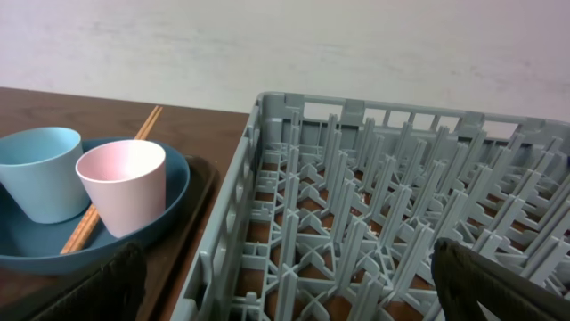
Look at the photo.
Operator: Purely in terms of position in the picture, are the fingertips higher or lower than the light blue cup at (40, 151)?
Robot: Lower
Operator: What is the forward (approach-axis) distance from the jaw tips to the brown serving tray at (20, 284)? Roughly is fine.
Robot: 4 inches
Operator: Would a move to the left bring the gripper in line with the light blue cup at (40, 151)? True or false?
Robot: True
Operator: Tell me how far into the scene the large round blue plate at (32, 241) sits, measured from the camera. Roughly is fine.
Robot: 11 inches
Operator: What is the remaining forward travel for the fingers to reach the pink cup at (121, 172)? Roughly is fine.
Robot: 8 inches
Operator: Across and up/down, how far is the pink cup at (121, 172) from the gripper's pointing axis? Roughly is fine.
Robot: Left 7 inches; down 3 inches
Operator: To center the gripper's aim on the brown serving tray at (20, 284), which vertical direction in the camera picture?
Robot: Down
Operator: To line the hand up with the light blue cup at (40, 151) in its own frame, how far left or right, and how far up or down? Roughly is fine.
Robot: Left 10 inches; down 2 inches
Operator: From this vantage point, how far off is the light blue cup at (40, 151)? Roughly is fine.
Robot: 12 inches
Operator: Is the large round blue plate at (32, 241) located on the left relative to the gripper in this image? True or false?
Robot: True
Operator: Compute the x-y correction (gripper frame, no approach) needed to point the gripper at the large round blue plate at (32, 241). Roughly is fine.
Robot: Left 10 inches; down 5 inches
